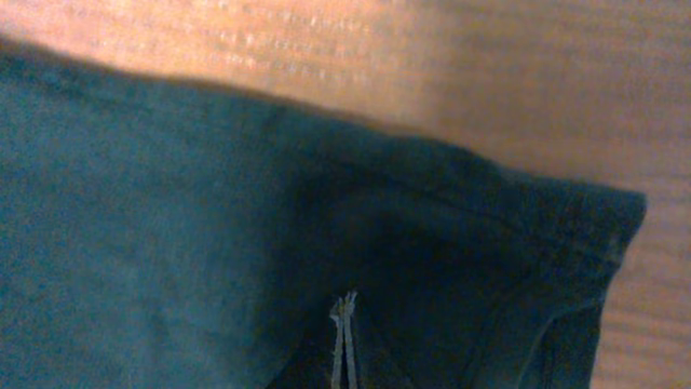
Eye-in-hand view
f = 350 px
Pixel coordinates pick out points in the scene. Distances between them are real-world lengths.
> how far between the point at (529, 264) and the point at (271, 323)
7.7 centimeters
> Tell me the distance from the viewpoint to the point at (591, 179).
10.0 centimeters
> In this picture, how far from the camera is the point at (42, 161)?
9.9 centimeters
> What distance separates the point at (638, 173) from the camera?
10.0 centimeters
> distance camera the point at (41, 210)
10.0 centimeters
